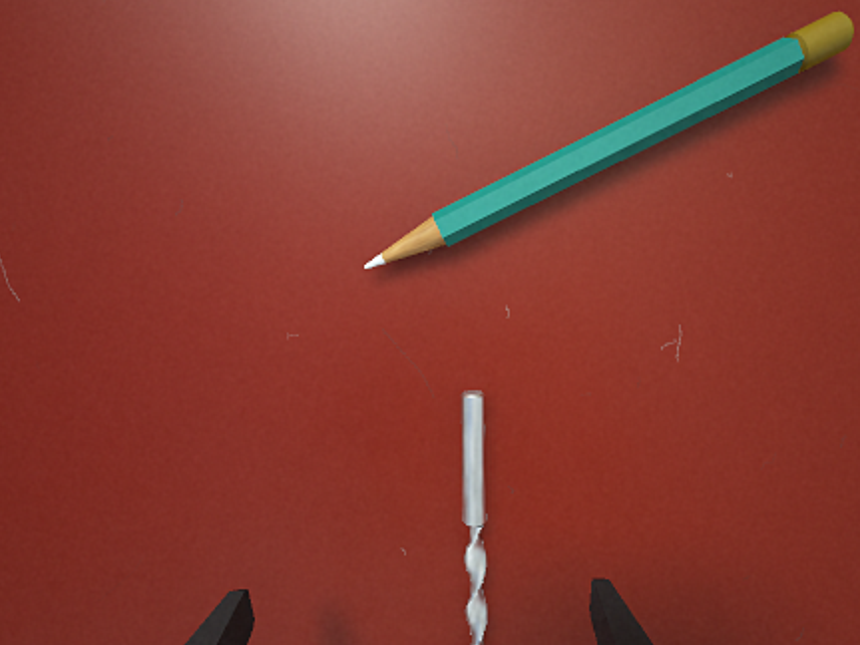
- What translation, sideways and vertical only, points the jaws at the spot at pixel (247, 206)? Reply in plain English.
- 4.4 cm left and 7.6 cm up, then it's aligned.
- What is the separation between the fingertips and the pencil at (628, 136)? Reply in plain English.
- 11.0 cm, roughly.
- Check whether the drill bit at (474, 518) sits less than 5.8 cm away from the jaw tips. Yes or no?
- Yes
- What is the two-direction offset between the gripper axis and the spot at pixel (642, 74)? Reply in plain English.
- 5.2 cm right and 10.5 cm up should do it.
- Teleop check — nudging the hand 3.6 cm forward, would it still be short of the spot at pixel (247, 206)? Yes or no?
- Yes
